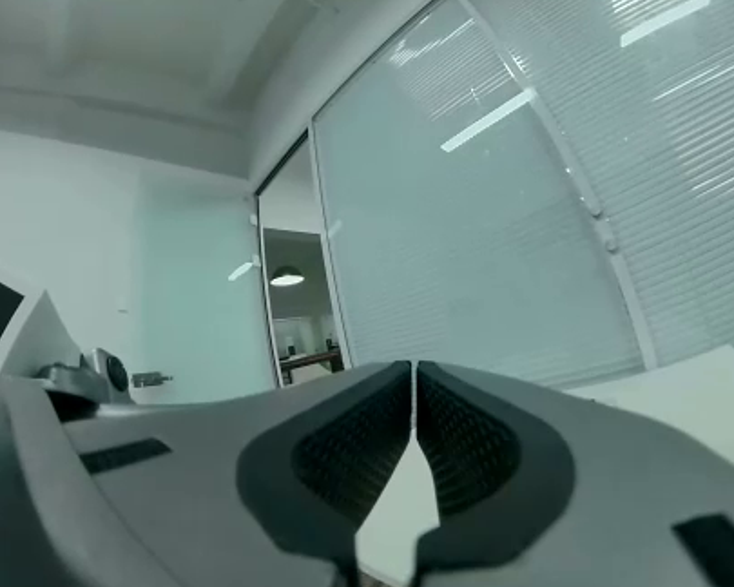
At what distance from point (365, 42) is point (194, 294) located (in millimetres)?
1822

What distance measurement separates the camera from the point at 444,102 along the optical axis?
2.572ft

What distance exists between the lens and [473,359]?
0.800m

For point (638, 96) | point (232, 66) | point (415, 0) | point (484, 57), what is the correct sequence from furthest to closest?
point (232, 66), point (415, 0), point (484, 57), point (638, 96)

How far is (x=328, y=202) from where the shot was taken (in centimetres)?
128.2

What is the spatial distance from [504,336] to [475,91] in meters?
0.798

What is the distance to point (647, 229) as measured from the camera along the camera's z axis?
0.420 metres

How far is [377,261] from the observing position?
1062mm

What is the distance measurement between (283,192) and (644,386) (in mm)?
2233

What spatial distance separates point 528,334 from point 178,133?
2.759 metres

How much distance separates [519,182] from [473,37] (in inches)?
24.16

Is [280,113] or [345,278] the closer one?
[345,278]

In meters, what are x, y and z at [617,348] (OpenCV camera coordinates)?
(0.591, 0.169, 0.508)

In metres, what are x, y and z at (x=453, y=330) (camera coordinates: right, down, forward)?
(0.269, 0.123, 0.843)

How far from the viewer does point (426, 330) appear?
916 mm

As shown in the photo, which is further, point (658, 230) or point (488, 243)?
point (488, 243)

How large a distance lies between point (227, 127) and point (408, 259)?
2.303 meters

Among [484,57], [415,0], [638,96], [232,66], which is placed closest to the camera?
[638,96]

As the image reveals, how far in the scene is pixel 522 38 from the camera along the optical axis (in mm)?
537

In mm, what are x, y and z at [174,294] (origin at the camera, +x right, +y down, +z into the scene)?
(-1237, 51, 1661)

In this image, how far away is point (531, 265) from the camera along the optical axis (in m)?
0.649

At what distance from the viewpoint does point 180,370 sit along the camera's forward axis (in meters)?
1.594

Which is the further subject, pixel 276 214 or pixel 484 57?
pixel 276 214
